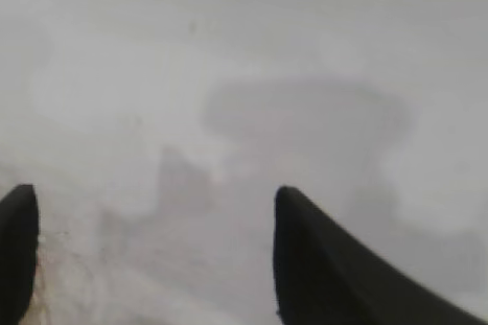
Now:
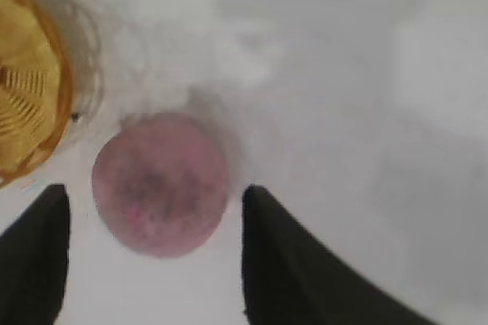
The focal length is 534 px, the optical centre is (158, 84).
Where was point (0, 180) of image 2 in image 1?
out of view
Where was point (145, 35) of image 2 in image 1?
[89, 263]
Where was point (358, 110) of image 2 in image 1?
out of view
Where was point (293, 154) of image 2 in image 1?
out of view
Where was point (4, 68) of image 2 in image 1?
out of view
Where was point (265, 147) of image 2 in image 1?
out of view
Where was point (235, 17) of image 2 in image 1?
[177, 235]
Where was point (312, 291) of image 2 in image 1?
on the gripper
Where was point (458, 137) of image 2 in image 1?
out of view
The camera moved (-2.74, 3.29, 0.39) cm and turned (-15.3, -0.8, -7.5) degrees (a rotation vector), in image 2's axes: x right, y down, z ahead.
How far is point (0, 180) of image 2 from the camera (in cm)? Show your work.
Same point in image 1: out of view, so can't triangulate
Depth ~ 24.7 cm
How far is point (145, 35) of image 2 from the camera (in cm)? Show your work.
Same point in image 1: (89, 263)
Lens distortion: small
Corrected for the turn = (89, 263) rotated by (15.3, 0.8, 7.5) degrees = (87, 105)
Parallax in y = 105 - 35 = 70 px
Pixels from centre = 105 - 84 = 21 px
Depth = (focal length * move down - pixels from centre * move ahead) / parallax = (534 * 3.29 - 21 * 0.39) / 70 = (1756.86 - 8.19) / 70 = 1748.67 / 70 = 25.0 cm
